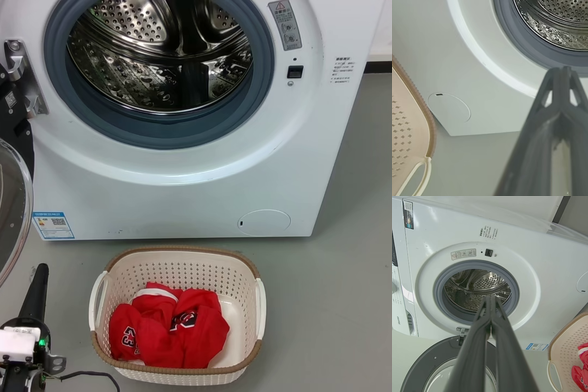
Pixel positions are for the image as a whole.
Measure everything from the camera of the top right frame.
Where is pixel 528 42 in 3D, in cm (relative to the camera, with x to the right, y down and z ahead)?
(7.6, -11.5, 50.8)

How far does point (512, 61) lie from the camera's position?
0.546 meters

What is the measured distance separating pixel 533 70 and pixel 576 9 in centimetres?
39.7

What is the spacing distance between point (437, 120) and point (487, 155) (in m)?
0.294

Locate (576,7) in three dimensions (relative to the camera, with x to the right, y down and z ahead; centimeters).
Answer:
(28.8, -31.1, 78.6)

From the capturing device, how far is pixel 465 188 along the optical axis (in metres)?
0.874

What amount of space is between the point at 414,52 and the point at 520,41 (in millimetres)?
238

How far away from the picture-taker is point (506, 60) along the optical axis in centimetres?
54.8

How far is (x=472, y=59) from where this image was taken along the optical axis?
0.556 m

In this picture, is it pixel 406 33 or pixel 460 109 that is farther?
pixel 460 109

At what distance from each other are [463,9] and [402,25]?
13.7cm

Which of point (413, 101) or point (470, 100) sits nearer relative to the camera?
point (413, 101)

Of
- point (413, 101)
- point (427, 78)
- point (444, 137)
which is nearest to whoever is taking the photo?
point (413, 101)

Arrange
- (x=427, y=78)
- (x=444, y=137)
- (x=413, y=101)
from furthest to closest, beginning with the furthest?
(x=444, y=137) > (x=427, y=78) > (x=413, y=101)

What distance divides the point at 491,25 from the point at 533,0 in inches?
15.40

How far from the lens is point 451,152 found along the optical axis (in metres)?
0.835

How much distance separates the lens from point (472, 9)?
0.490 meters

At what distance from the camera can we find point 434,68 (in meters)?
0.612

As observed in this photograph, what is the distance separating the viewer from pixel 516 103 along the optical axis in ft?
1.997

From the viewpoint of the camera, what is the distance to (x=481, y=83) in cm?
59.8

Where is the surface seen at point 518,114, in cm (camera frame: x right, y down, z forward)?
(7.0, 4.2, 63.5)

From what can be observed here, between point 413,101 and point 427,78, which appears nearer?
point 413,101

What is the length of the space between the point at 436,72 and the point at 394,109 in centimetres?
11.5
